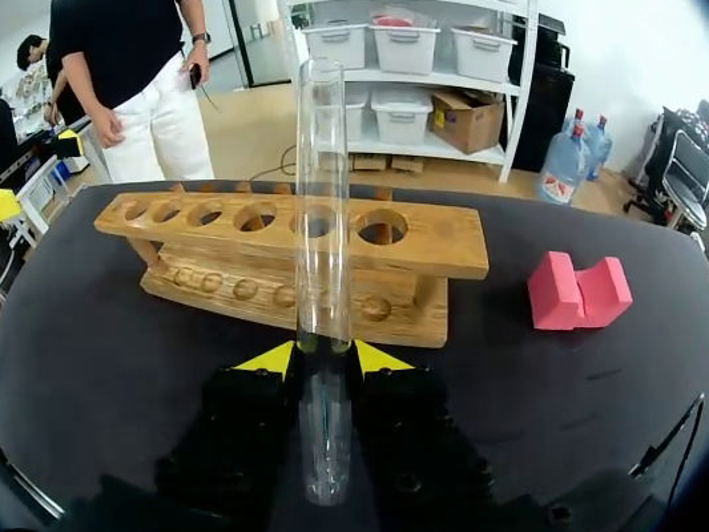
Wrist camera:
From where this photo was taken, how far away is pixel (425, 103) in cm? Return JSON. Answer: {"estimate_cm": 122.0}
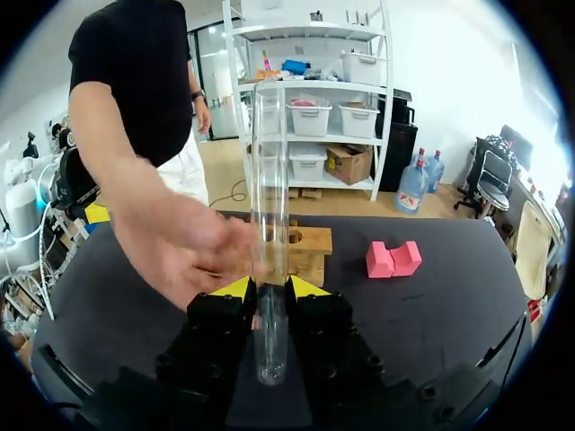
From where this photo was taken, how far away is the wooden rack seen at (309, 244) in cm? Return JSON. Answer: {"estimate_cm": 20.4}
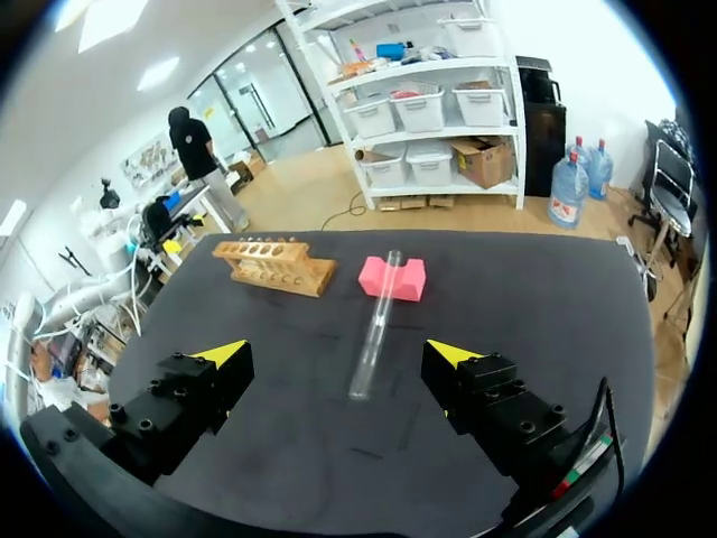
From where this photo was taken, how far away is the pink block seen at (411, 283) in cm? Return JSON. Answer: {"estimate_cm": 28.1}
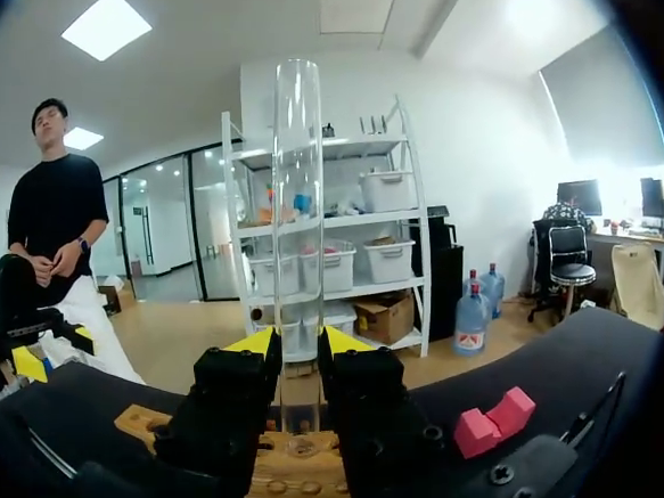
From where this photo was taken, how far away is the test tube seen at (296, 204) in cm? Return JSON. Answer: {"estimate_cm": 10.0}
